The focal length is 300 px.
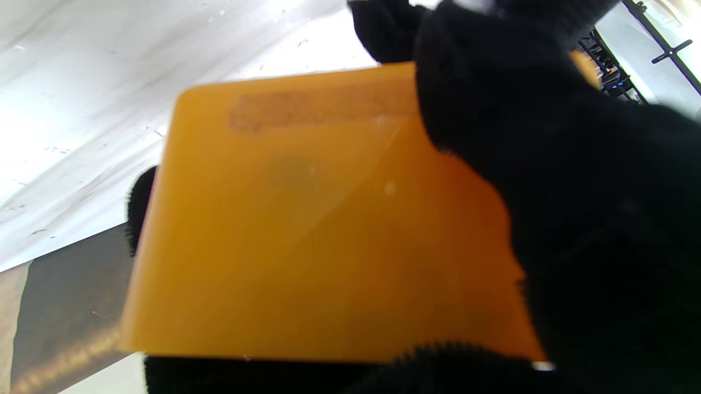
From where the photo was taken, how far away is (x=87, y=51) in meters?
0.20

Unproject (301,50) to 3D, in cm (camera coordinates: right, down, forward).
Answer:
(-4.9, -15.3, 31.0)

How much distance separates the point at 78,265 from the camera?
1.331 ft

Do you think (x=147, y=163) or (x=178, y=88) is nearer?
(x=178, y=88)

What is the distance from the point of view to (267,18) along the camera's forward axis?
0.827ft

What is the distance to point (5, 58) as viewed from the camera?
6.83 inches

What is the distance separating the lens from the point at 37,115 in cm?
21.7

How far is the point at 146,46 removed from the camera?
0.710ft

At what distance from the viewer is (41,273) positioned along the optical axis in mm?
391

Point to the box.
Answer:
(306, 219)

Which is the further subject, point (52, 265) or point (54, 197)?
point (52, 265)

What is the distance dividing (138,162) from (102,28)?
6.88 inches

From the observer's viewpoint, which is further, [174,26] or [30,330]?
[30,330]

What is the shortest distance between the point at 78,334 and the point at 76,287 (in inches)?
2.41

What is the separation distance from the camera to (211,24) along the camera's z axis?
0.23m

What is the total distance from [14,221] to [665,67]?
165.9 cm

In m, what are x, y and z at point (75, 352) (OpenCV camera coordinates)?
(-0.341, 0.192, 0.365)

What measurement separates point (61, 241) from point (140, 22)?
0.35 m
